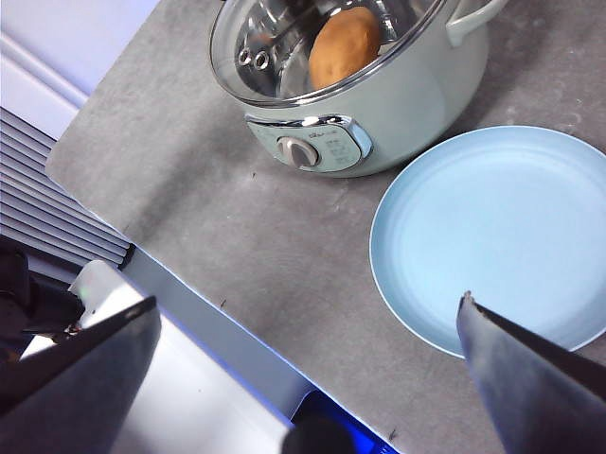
The sideways direction that takes the gripper toward the potato seen at (345, 45) is right.
Moving the plate seen at (502, 227) over to the potato seen at (345, 45) requires a horizontal shift in the frame to the left.
Given the location of the steamer seen at (418, 104), the move that brings the potato seen at (345, 45) there in camera terms is 5.7 cm to the right, 6.2 cm down and 3.4 cm back.
